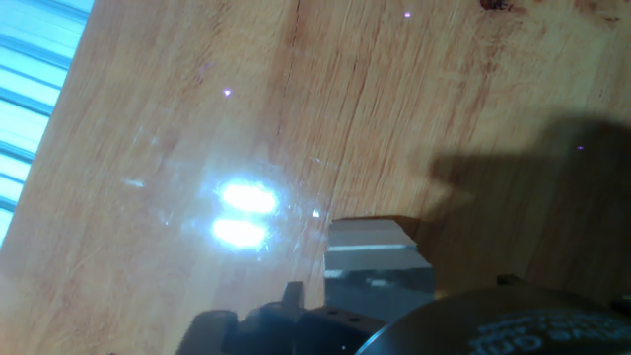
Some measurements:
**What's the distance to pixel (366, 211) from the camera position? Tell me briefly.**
0.392 m or so.

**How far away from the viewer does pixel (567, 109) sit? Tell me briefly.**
About 0.392 m.

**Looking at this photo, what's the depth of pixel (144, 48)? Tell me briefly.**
Looks like 0.398 m.

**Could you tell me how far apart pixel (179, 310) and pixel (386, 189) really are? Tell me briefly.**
Close to 0.210 m.

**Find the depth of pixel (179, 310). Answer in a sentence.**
I'd say 0.392 m.

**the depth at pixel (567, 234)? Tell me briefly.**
Approximately 0.390 m.

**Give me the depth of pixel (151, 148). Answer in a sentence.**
Its depth is about 0.395 m.

